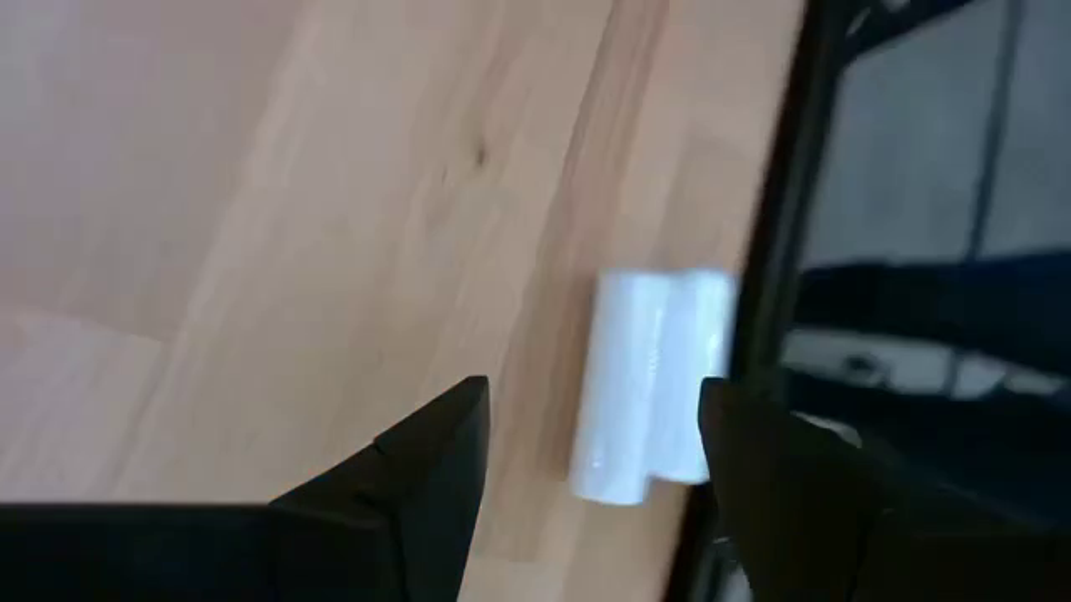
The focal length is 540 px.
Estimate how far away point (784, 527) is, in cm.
7.5
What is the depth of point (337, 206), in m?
0.178
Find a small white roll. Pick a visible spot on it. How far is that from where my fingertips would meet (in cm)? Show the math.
Where the fingertips would meet: pixel (590, 401), depth ~ 11.0 cm
Small white roll: pixel (608, 475), depth ~ 19.6 cm
Forward = object depth - fingertip depth = 19.6 - 11.0 = 8.6 cm
Right of the fingertips ~ 1.5 cm
Down from the fingertips ~ 4.2 cm
Distance = sqrt(forward**2 + right**2 + down**2) = sqrt(8.6**2 + 1.5**2 + 4.2**2) = 9.7 cm
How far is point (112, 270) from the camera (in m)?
0.148
